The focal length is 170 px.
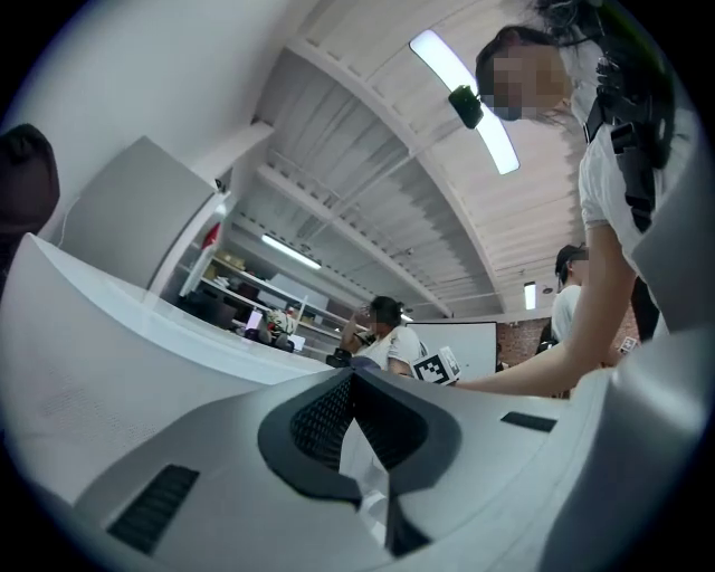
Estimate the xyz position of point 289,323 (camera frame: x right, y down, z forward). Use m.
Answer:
(-0.659, 0.394, 1.607)

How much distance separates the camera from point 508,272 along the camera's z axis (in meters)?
2.469

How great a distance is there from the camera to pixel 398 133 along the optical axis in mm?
1115

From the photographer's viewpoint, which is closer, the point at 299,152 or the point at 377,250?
the point at 299,152

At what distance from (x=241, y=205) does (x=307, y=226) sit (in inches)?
54.06

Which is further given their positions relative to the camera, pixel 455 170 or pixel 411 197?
pixel 411 197

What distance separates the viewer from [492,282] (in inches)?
101.17

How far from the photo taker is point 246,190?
193.4 centimetres

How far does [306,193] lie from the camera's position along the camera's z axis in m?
2.184

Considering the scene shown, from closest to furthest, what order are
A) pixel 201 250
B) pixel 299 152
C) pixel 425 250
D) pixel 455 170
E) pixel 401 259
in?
pixel 201 250 → pixel 455 170 → pixel 299 152 → pixel 425 250 → pixel 401 259

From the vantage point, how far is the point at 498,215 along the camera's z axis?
1.676m

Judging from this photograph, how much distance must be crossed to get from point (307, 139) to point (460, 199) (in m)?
1.871

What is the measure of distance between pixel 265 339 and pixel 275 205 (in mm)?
2221

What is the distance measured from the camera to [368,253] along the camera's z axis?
9.351 feet

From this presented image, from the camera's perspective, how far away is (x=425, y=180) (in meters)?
1.652

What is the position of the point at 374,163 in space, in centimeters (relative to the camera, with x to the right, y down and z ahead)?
(21.4, -134.2, 163.1)

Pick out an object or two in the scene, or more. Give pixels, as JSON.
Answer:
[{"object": "microwave", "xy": [123, 345]}]

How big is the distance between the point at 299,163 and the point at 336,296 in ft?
10.500
